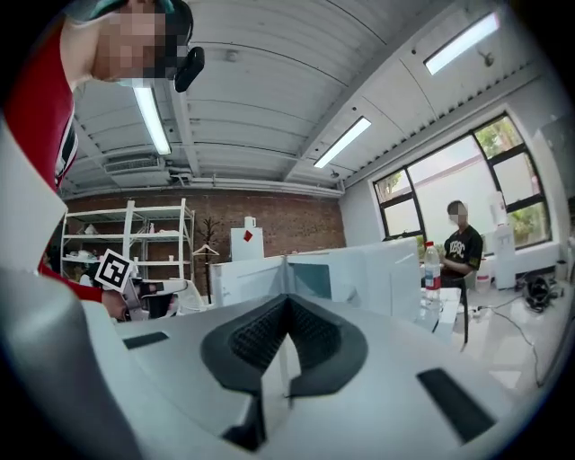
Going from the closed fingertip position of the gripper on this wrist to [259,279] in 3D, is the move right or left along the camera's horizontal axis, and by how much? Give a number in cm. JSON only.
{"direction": "left", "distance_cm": 8.7}

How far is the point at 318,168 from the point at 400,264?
10.154ft

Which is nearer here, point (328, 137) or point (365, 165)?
point (328, 137)

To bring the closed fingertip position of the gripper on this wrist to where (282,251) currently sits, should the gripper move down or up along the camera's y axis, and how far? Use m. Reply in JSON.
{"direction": "down", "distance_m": 0.432}

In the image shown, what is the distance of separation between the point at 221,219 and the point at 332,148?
7.889 feet

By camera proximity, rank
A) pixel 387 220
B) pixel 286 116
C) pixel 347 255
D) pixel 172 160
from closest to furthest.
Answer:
pixel 347 255 < pixel 286 116 < pixel 172 160 < pixel 387 220

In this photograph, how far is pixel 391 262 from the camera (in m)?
0.229

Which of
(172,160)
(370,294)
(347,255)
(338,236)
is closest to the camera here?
(370,294)

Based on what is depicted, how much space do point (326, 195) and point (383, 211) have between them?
4.990 ft

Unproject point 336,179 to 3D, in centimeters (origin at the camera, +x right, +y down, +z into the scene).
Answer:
(130.7, -136.8, 345.8)

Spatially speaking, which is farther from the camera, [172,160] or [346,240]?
[346,240]

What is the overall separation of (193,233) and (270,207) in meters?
1.715

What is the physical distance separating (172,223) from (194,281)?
46.70 inches

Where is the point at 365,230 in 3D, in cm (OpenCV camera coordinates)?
(192.8, 2.9, 314.1)

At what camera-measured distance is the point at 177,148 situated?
1708mm

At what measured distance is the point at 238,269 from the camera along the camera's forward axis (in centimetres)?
34.2

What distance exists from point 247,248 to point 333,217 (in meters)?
2.585

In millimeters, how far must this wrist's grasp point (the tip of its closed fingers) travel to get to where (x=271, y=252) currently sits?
2826

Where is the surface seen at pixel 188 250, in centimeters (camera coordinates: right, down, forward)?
(-189.1, 39.5, 220.0)

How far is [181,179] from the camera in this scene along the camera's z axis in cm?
206.7

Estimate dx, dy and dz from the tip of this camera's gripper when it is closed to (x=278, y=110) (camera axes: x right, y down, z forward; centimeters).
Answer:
(-13.3, -165.0, 135.6)

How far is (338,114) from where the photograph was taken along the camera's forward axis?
1.381 metres

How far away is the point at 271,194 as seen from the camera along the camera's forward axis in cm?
312.2

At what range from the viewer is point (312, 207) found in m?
3.492

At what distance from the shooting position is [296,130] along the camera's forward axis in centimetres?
185.3

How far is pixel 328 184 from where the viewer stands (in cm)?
374.4

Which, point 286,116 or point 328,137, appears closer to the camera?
point 286,116
